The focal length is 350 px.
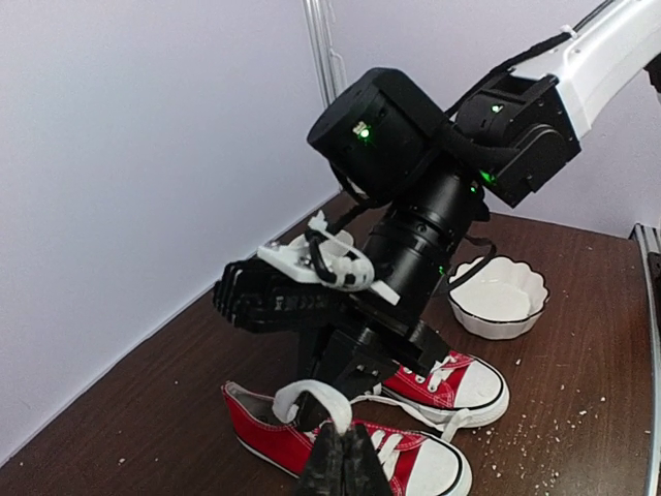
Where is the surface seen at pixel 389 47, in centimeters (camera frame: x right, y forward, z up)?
(11.2, 67.4, 47.0)

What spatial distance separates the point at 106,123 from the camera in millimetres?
426

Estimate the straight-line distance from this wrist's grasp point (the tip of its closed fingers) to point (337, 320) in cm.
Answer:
9.2

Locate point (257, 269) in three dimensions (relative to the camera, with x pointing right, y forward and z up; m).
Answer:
(-0.034, 0.142, -0.005)

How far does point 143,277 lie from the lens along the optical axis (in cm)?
52.8

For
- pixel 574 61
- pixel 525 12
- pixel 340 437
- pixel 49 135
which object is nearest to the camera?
pixel 340 437

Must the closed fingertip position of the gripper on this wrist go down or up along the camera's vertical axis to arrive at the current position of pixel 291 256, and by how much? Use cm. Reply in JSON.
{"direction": "up", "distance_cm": 5.4}

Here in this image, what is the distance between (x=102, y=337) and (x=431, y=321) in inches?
20.41

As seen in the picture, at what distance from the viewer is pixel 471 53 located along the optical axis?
58.2 centimetres

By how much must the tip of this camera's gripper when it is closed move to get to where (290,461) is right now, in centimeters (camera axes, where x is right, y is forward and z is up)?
(-4.6, 19.0, -13.5)

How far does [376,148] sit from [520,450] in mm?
312

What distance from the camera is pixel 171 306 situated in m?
0.577

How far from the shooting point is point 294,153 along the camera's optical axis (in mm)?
770

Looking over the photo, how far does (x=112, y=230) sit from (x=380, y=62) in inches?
25.69

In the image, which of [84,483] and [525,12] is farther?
[525,12]

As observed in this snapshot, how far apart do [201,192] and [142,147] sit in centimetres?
14.5

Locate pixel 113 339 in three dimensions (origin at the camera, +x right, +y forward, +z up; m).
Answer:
(-0.381, 0.491, -0.136)

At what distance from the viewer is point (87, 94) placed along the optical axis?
0.387 meters

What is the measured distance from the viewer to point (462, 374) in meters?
0.326

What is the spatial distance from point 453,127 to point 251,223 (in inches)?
22.53

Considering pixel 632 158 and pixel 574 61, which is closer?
pixel 574 61

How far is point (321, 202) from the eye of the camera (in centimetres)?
87.6

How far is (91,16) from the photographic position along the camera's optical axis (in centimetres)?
34.8

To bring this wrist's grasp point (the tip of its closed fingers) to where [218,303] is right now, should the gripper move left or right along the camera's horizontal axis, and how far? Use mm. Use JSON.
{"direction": "left", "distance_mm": 55}

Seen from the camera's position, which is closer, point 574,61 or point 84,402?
point 574,61

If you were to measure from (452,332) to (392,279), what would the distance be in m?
0.269

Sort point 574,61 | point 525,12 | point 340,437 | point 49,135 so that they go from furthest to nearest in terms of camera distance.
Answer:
point 525,12 → point 49,135 → point 574,61 → point 340,437
